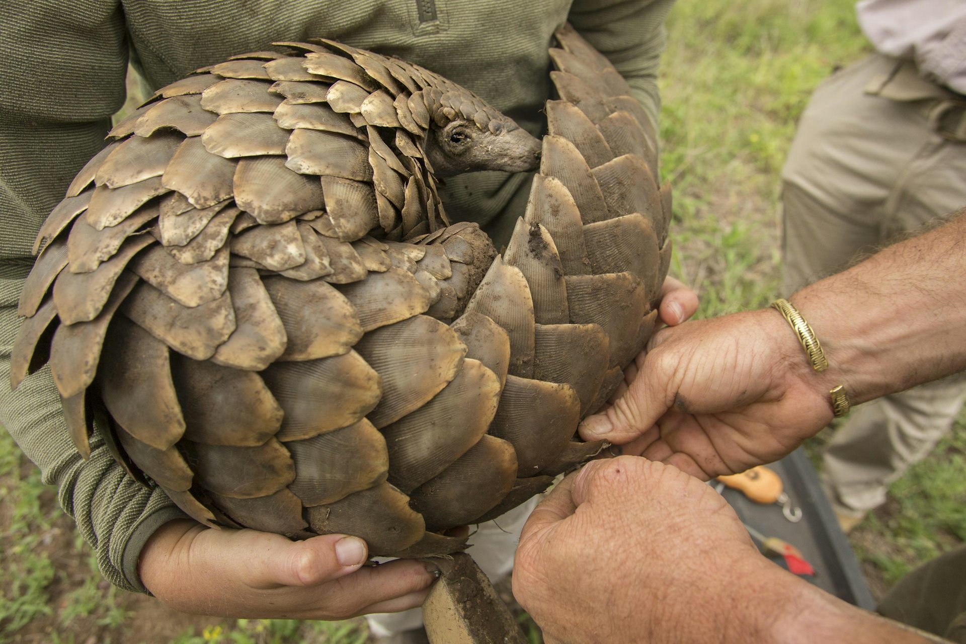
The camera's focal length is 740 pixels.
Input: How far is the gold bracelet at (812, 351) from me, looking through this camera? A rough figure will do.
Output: 362 mm
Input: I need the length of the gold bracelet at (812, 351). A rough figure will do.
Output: 65 mm
